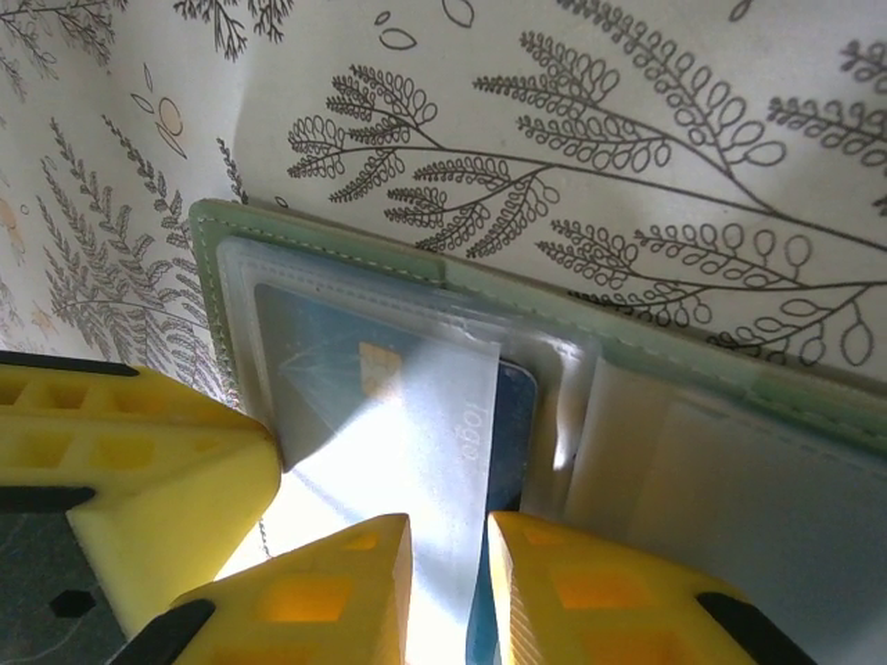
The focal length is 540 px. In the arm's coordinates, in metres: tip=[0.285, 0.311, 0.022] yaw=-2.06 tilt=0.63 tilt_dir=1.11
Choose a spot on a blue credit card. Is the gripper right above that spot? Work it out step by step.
Blue credit card: pixel (516, 416)
Spot straight below the gripper: (465, 526)
Error right in the picture ≈ 0.010 m
Error up in the picture ≈ 0.027 m
Picture right, in the arm's axes = (cos(yaw), sin(yaw)) = (cos(-2.06), sin(-2.06)) = (-0.470, -0.883)
Picture up, in the arm's axes = (-sin(yaw), cos(yaw)) = (0.883, -0.470)
Move = error right · picture right + error up · picture up = 0.010 · (-0.470, -0.883) + 0.027 · (0.883, -0.470) = (0.019, -0.022) m
New position = tip + move = (0.285, 0.311) + (0.019, -0.022) = (0.304, 0.289) m
Distance to move = √(0.019² + (-0.022)²) = 0.029 m
Lined up (within 0.02 m)? 0.029 ≥ 0.02, so no
